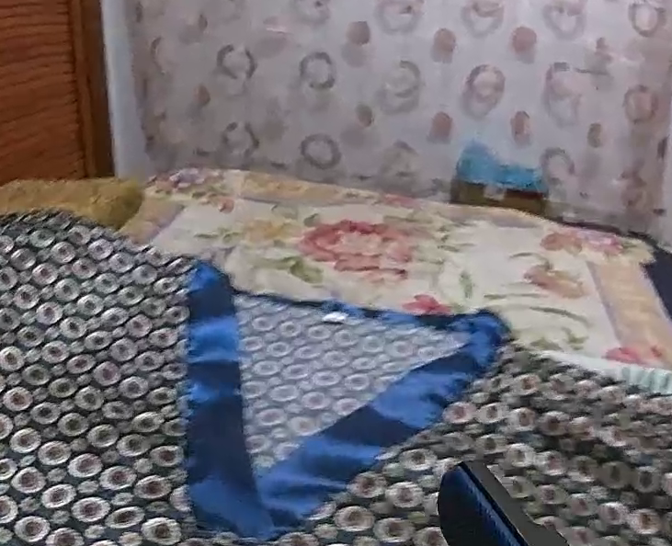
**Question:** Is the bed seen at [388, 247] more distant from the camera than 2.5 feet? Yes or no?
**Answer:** yes

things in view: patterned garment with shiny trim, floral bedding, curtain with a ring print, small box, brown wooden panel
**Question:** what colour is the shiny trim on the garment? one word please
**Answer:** blue

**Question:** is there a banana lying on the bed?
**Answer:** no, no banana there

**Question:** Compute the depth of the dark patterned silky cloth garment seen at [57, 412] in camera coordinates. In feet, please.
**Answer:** about 1.0 feet

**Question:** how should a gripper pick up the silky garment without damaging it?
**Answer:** pinch a fold gently, lift slowly

